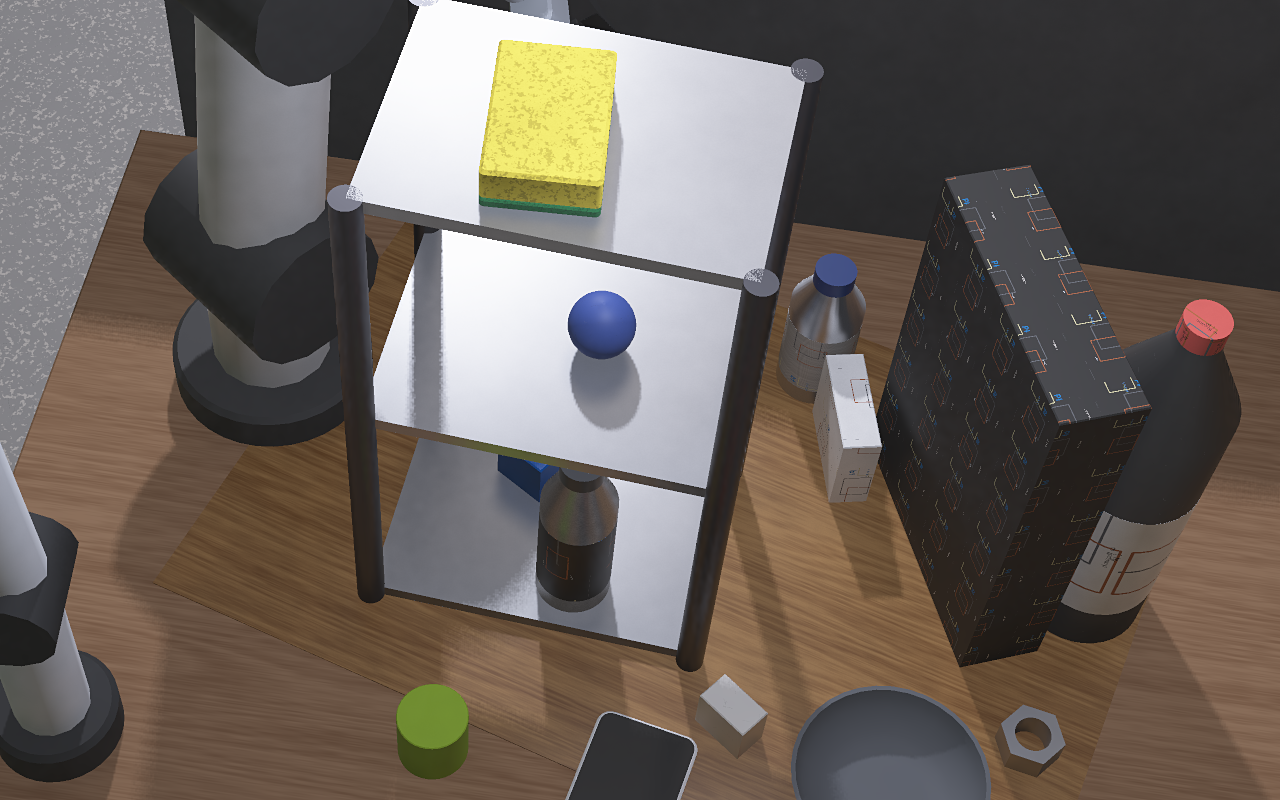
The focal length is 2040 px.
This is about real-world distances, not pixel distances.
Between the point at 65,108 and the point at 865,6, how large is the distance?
1.343 meters

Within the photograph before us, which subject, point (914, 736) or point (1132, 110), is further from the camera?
point (1132, 110)

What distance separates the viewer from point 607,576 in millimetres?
1387

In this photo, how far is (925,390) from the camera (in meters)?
1.379

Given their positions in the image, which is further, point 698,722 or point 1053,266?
point 698,722

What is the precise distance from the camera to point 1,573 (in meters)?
1.136

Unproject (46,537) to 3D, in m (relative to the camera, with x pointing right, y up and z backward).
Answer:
(-0.345, -0.080, -1.185)

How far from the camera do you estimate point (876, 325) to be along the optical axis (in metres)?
1.582

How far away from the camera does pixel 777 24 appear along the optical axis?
1637 millimetres

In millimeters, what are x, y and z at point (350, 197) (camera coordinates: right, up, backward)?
(-153, 107, -1080)

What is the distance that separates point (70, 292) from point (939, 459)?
137.9 centimetres

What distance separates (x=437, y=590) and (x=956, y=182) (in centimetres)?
44.8

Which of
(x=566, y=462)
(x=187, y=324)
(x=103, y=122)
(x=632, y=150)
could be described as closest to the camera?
(x=632, y=150)

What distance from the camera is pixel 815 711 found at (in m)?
1.344

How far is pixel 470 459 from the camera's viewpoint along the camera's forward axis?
4.818ft

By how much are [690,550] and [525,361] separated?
0.767 ft

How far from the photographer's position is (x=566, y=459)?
4.047ft
